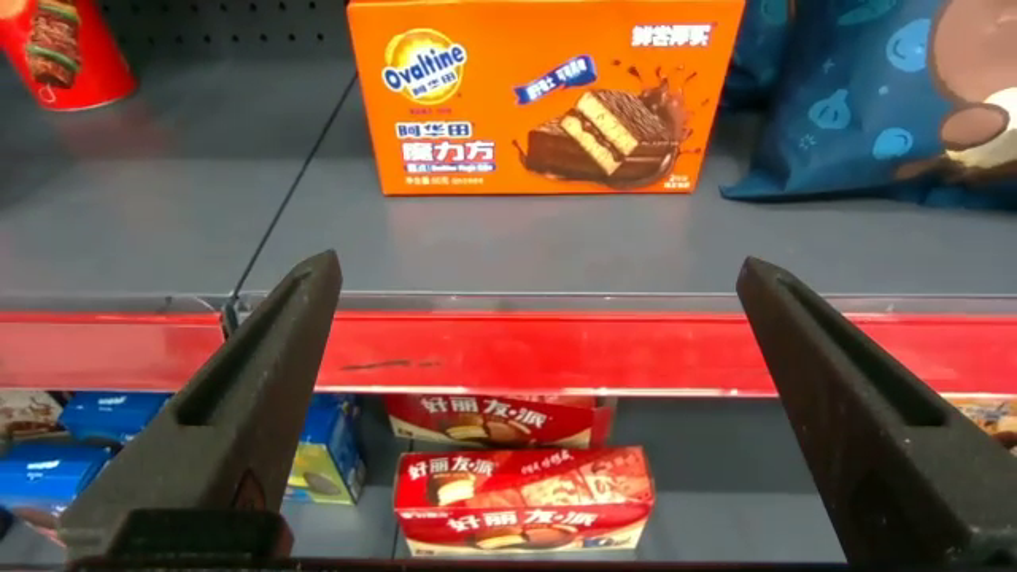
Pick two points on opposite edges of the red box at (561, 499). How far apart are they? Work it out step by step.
True span ≈ 24.1 cm
Edges: (396, 505), (653, 497)
Apparent span = √((653 - 396)² + (505 - 497)²) = 257 px
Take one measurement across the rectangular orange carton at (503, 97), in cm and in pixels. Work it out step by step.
True span ≈ 17.6 cm
Edges: (364, 97), (717, 97)
Apparent span = 717 - 364 = 353 px
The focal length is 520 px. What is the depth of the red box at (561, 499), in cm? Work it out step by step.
Depth = focal length × true span / apparent span = 520 × 24.1 / 257 = 48.8 cm
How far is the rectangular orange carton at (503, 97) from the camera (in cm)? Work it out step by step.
Depth = focal length × true span / apparent span = 520 × 17.6 / 353 = 25.9 cm
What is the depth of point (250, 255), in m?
0.26
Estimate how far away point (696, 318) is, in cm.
22.9
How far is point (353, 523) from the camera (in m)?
0.57
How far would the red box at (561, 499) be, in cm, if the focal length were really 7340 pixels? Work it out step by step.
Depth = focal length × true span / apparent span = 7340 × 24.1 / 257 = 688.3 cm
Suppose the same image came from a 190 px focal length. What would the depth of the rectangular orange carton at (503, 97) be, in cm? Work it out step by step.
Depth = focal length × true span / apparent span = 190 × 17.6 / 353 = 9.5 cm
